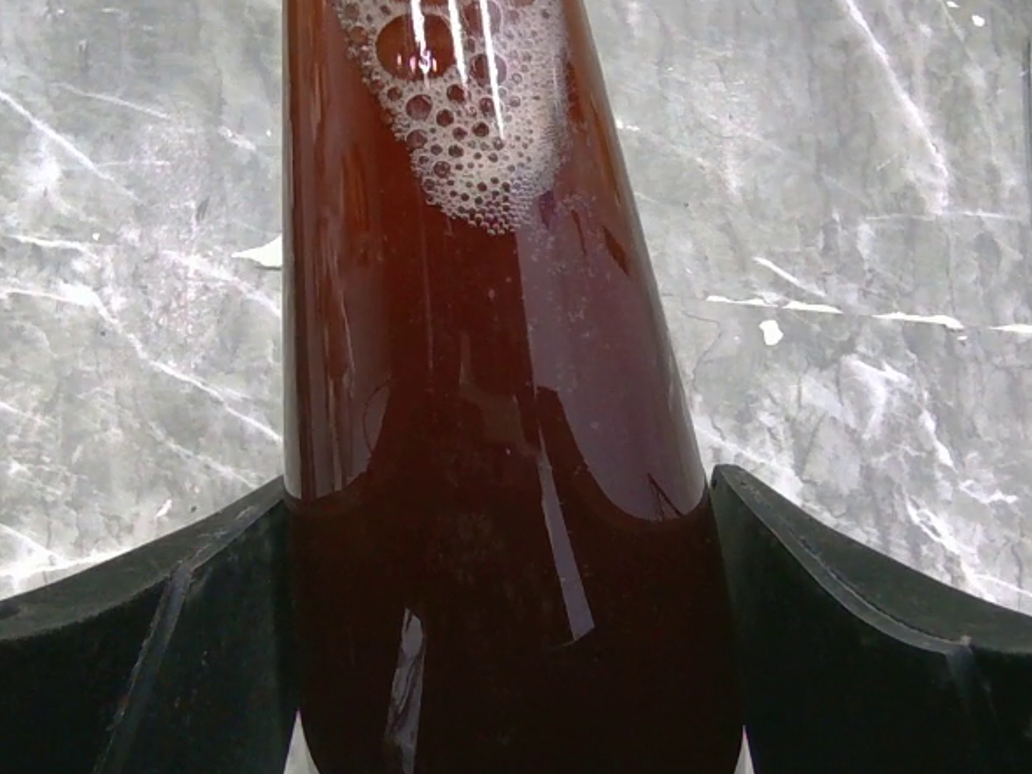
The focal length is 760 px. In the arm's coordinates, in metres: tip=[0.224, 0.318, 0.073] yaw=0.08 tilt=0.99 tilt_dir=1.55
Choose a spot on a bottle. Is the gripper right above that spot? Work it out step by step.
Bottle: at (516, 661)
Spot straight below the gripper: (524, 480)
Error right in the picture ≈ -0.006 m
Error up in the picture ≈ -0.023 m
Picture right, in the arm's axes = (cos(yaw), sin(yaw)) = (cos(0.08), sin(0.08)) = (0.997, 0.080)
Picture up, in the arm's axes = (-sin(yaw), cos(yaw)) = (-0.080, 0.997)
Move = error right × picture right + error up × picture up = -0.006 × (0.997, 0.080) + (-0.023) × (-0.080, 0.997) = (-0.004, -0.023) m
Target = tip + move = (0.224, 0.318) + (-0.004, -0.023) = (0.220, 0.295) m
Distance to move = √((-0.004)² + (-0.023)²) = 0.023 m
Lined up (within 0.02 m)? 0.023 ≥ 0.02, so no
